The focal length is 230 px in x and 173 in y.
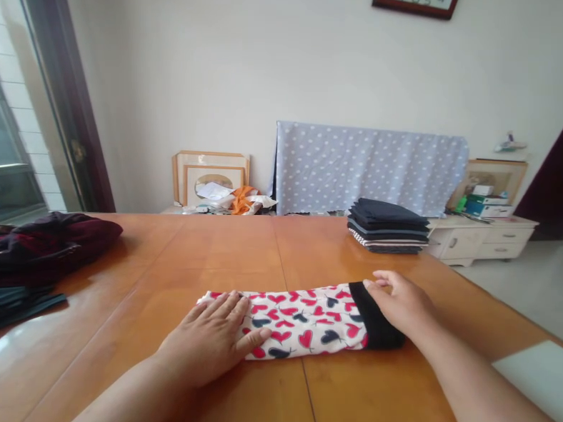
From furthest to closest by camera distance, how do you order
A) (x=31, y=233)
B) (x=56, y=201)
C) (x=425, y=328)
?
(x=56, y=201) → (x=31, y=233) → (x=425, y=328)

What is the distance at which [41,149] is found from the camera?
1251 mm

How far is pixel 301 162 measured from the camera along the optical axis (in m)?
1.357

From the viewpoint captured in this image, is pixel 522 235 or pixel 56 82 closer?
pixel 56 82

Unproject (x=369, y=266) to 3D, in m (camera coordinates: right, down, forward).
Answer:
(0.227, 0.188, 0.589)

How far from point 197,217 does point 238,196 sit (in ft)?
1.817

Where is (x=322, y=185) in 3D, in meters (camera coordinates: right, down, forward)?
(0.267, -0.225, 1.450)

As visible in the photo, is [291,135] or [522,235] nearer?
[291,135]

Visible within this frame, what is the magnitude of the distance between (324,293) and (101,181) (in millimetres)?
1514

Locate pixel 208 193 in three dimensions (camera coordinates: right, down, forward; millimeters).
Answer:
(-482, -163, 1531)

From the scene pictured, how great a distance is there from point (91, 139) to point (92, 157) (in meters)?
0.125

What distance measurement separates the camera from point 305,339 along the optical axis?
1.121 feet

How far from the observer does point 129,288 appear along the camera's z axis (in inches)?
18.73

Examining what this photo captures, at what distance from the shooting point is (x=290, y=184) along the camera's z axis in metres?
1.411

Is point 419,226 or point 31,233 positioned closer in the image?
point 31,233

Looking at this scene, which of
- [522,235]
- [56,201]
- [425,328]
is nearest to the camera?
[425,328]

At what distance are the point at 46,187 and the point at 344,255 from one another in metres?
1.736

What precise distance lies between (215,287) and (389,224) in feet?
1.558

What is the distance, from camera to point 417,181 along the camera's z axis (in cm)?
155.9

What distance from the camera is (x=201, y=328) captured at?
0.329 metres

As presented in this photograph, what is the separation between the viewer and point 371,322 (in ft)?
1.177

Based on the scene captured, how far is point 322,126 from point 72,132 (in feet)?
4.190

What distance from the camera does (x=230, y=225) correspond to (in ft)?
2.616
